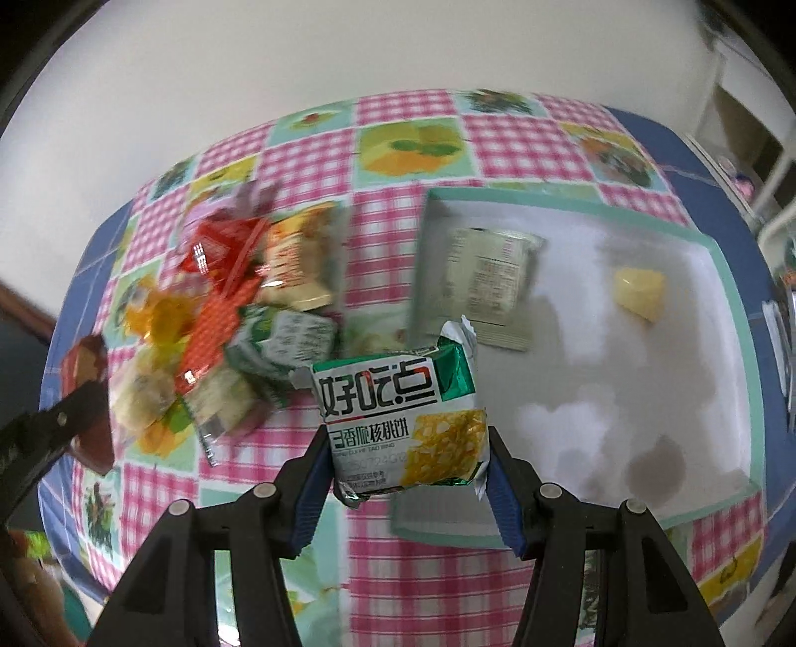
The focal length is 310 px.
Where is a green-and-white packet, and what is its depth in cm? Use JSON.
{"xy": [403, 413], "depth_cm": 10.0}
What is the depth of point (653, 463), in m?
0.143
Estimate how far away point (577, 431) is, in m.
0.161
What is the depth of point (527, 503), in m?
0.071
